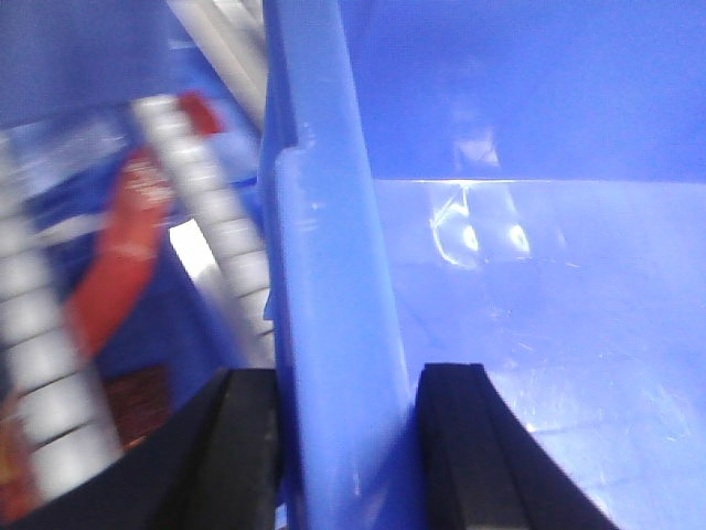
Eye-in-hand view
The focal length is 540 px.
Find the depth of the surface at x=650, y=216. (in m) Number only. 0.367
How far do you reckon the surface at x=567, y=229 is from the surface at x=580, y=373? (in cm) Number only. 10.0
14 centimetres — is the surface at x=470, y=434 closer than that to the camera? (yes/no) yes
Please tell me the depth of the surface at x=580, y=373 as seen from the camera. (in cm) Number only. 29.1
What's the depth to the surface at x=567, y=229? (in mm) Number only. 351
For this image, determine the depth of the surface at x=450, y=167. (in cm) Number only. 31.9
